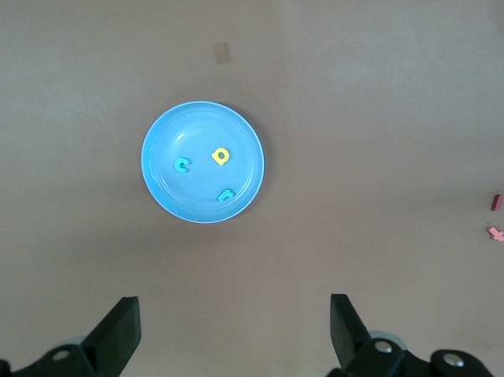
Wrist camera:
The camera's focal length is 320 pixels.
camera to the blue plate at column 239, row 136 distance pls
Roughly is fine. Tell me briefly.
Answer:
About 522 mm from the camera.
Based on the hand-eye camera, up or down to aim at the blue plate at column 239, row 136? Tell me briefly.
Answer:
Camera frame says up.
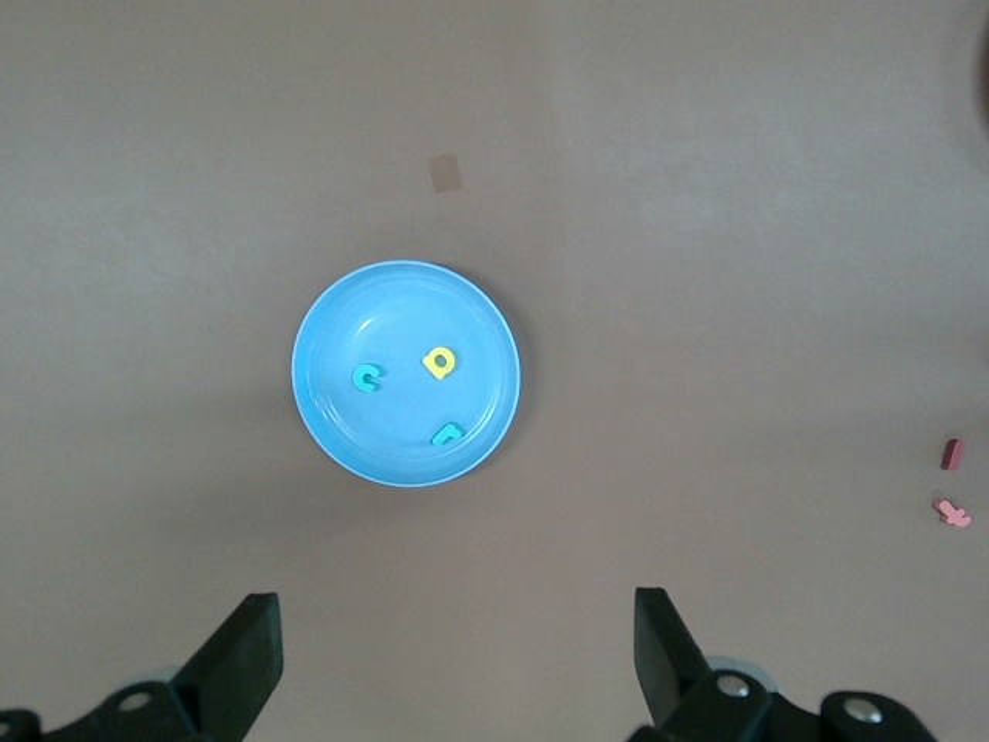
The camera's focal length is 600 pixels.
camera to the blue plate at column 462, row 326 distance pls
Roughly is fine. Tell me briefly.
Answer:
About 525 mm from the camera.
Based on the hand-eye camera, up or down to aim at the blue plate at column 462, row 326? Tell me briefly.
Answer:
Camera frame says up.
